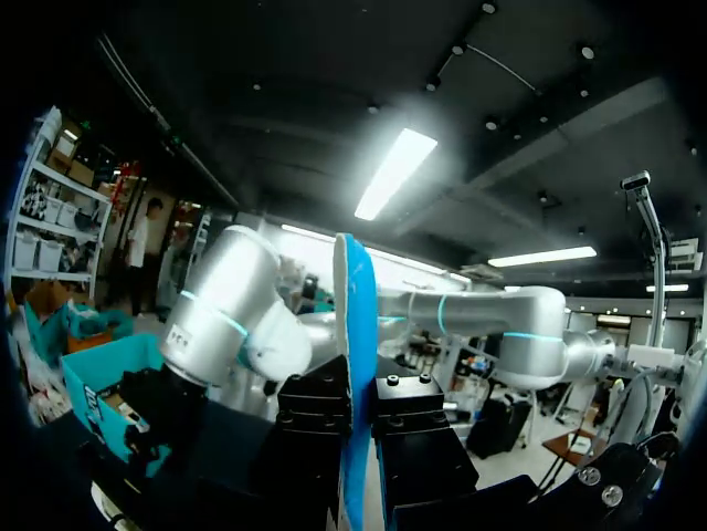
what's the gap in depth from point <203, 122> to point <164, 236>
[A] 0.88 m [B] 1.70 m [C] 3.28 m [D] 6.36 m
[A] 0.88 m
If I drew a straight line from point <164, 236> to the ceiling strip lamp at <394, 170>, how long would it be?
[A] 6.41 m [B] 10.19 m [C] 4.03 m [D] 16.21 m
[C] 4.03 m
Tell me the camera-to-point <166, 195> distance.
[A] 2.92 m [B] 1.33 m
[A] 2.92 m
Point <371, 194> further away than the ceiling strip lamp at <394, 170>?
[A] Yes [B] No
[A] Yes
